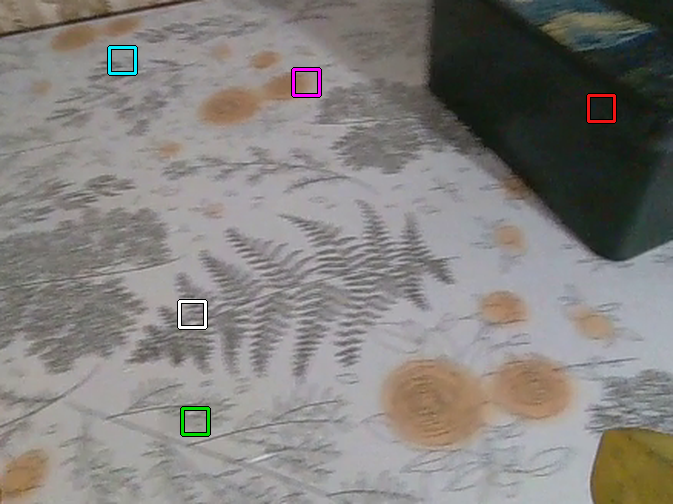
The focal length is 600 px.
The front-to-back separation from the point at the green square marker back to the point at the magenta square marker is 0.149 m.
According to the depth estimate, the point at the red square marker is 0.253 m from the camera.
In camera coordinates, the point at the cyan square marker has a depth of 0.445 m.
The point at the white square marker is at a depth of 0.291 m.
